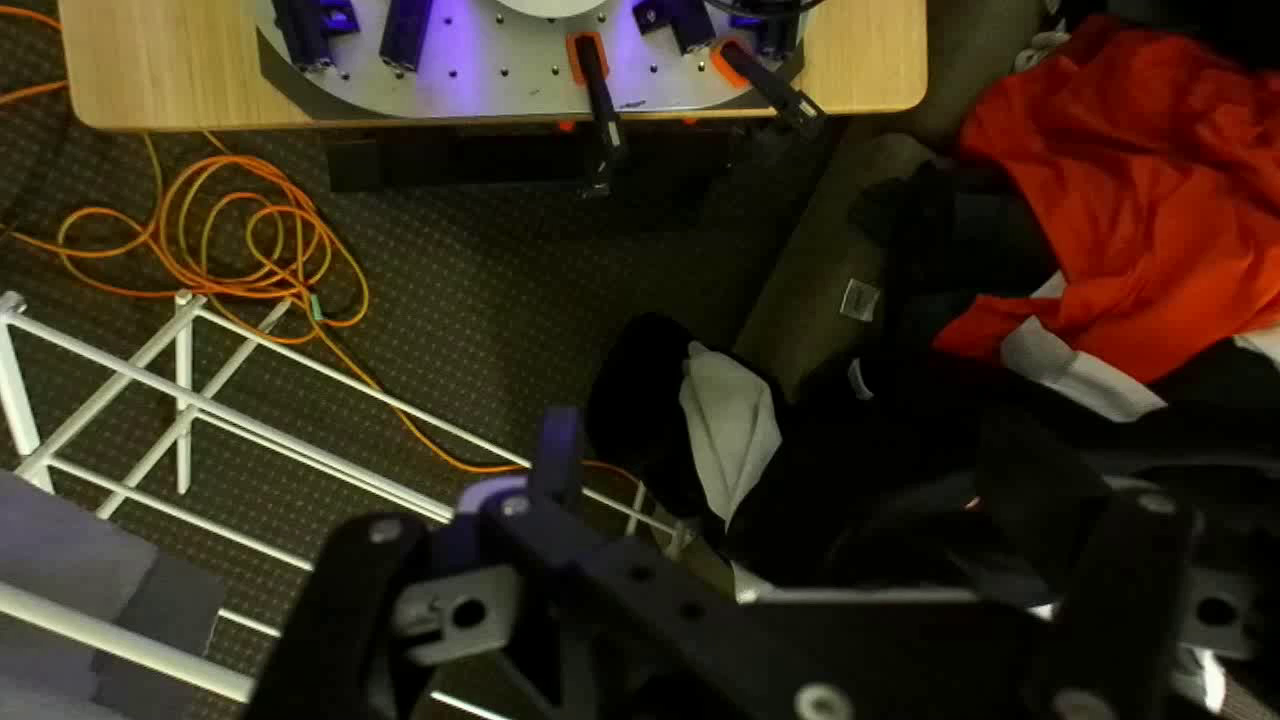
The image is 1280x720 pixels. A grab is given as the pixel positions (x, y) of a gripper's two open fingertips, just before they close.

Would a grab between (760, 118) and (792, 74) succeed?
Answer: Yes

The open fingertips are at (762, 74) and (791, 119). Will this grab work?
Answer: No

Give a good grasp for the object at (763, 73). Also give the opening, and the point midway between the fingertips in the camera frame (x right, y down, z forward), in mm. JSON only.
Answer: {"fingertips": [[753, 109], [785, 69]], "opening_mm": 42, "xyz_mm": [104, -228, 614]}

